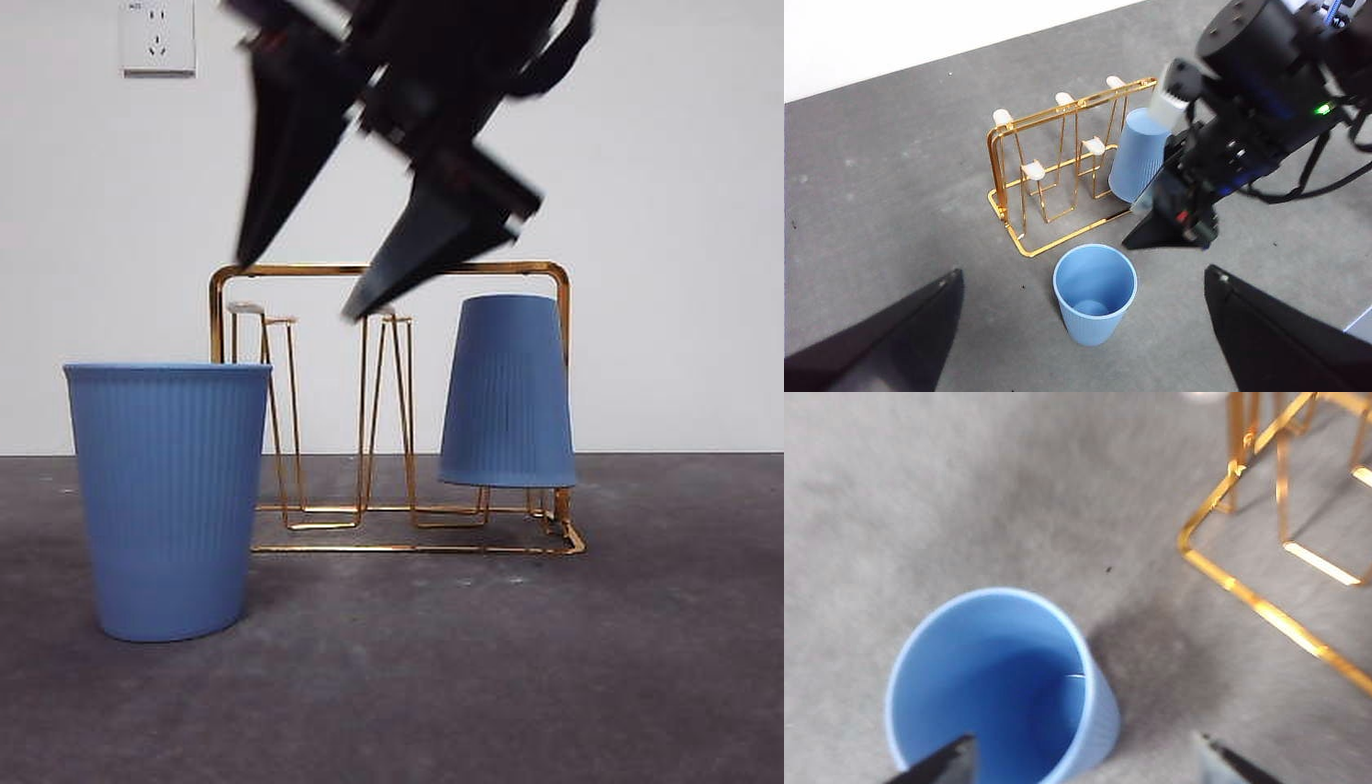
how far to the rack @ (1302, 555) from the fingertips Around 189 mm to the rack @ (1302, 555).
